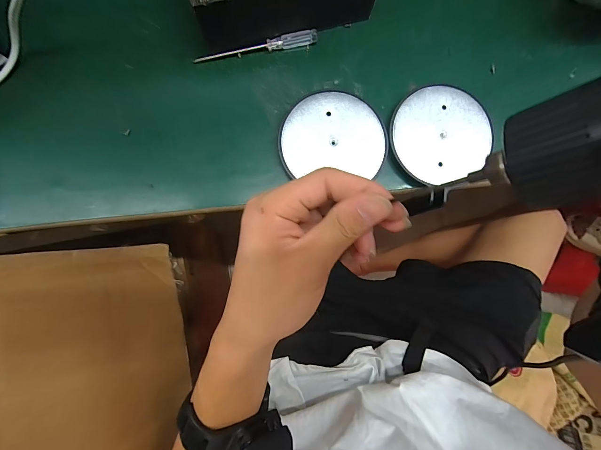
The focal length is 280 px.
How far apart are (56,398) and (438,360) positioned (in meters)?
0.417

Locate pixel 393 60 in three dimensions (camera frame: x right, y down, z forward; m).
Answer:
(0.091, -0.161, 0.273)

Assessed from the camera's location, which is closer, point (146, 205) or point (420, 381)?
point (146, 205)

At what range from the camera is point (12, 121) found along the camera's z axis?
24.5 centimetres

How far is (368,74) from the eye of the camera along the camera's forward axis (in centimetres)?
27.1

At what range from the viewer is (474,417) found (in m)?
0.265

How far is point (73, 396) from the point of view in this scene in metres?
0.228

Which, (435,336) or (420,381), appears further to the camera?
(435,336)

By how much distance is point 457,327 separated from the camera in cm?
42.8

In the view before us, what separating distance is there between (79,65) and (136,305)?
234 millimetres

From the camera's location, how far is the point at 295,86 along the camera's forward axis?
26.6 centimetres

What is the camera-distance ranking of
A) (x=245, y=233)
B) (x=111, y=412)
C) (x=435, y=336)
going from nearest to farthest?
(x=245, y=233) → (x=111, y=412) → (x=435, y=336)

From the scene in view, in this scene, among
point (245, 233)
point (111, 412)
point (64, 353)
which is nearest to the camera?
point (245, 233)

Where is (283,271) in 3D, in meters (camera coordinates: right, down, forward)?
(-0.009, 0.025, 0.152)

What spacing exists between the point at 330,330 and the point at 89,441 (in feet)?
0.936

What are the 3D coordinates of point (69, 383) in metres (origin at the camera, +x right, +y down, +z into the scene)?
(-0.188, 0.129, 0.227)

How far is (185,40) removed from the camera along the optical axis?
0.259 metres

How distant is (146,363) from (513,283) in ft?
1.703

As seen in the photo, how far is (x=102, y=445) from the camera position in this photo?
243 millimetres

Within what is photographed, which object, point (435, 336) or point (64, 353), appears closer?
point (64, 353)

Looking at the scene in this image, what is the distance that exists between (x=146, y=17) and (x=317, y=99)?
177mm

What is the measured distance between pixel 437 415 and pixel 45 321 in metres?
0.361

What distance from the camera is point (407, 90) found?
0.879 ft
